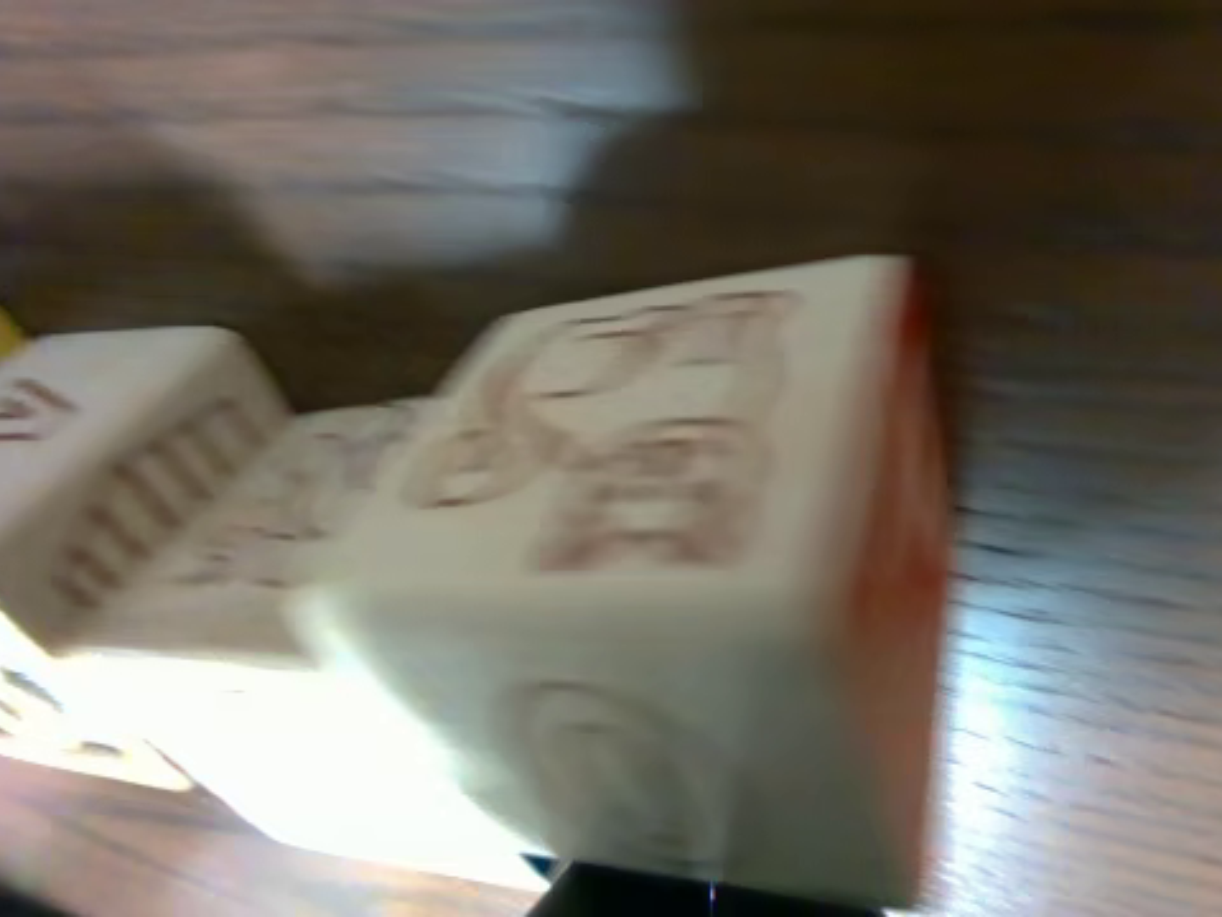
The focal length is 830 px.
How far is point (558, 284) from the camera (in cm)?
6.3
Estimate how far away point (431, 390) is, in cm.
7.4
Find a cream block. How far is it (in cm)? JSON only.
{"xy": [627, 584], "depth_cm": 4.0}
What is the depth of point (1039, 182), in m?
0.048
